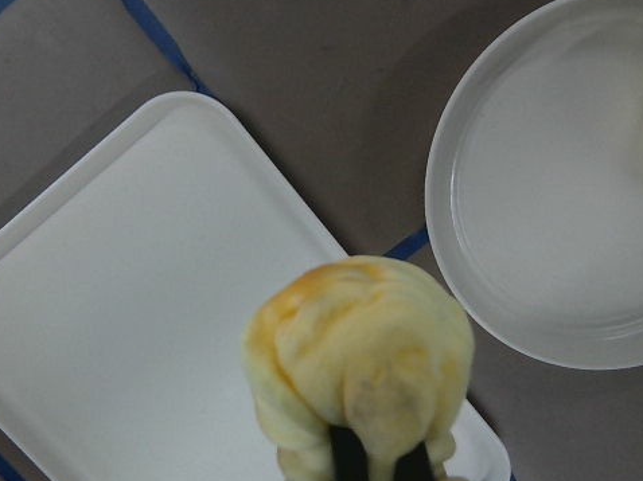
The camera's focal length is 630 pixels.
How far off is point (635, 101) from whoever took this picture? No need to be exact.
Answer:
333 millimetres
From where this photo was taken, how far away is point (490, 406)? No need to be exact.
Answer:
372 millimetres
How far into the scene is point (616, 153), counting from the camera? No need to be exact.
Answer:
339 millimetres
Depth estimate for point (642, 145), please. No need to be exact.
Answer:
338 millimetres
Point (3, 27) — depth? No need to be exact.
Answer:
332 millimetres
